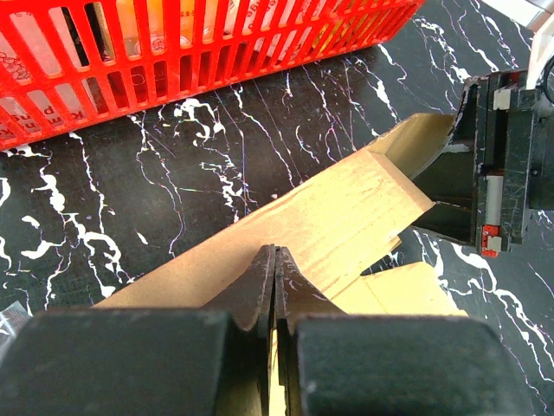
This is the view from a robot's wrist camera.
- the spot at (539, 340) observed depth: 283 millimetres
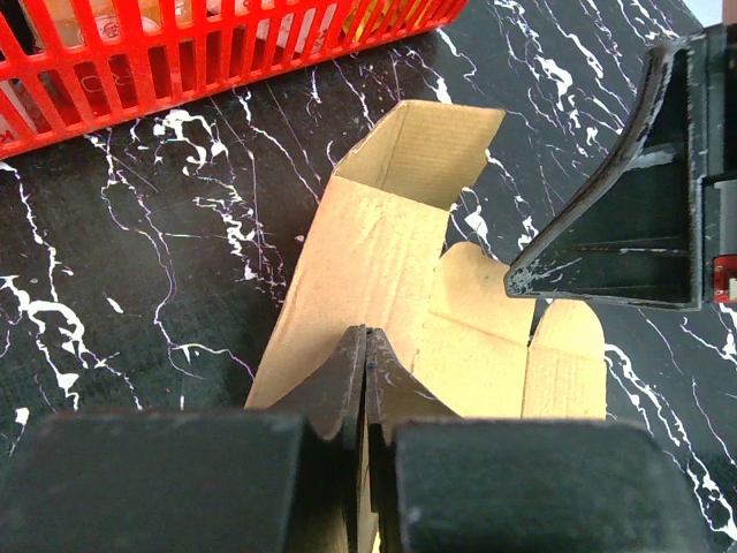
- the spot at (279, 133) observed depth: 283 millimetres
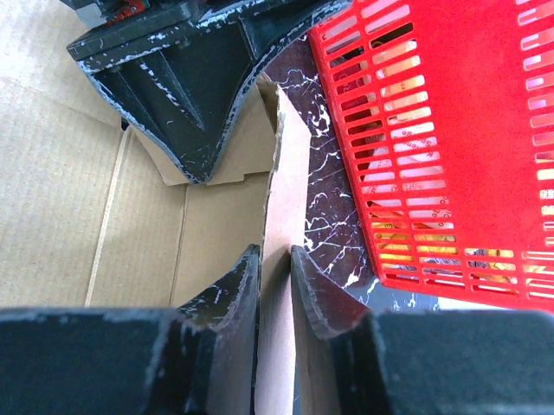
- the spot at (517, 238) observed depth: 318 millimetres
